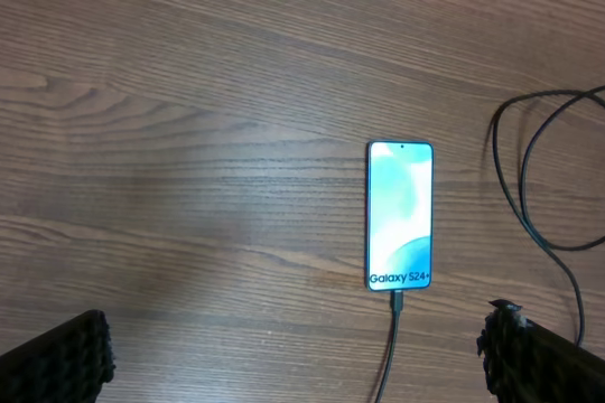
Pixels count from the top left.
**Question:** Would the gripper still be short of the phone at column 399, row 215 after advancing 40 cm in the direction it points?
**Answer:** No

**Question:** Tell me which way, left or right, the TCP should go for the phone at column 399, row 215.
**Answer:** The side of the gripper that the phone at column 399, row 215 is on is the right.

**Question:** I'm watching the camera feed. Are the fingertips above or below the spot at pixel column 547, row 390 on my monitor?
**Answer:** The fingertips appear above the spot at pixel column 547, row 390 in the photo.

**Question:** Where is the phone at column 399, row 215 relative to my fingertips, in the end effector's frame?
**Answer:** The TCP reaches the phone at column 399, row 215 after a tool-frame translation of 12.0 cm right, 11.0 cm down and 27.0 cm forward.

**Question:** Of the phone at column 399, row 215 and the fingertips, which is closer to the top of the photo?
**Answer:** The phone at column 399, row 215 is nearer the top of the photo than the fingertips.

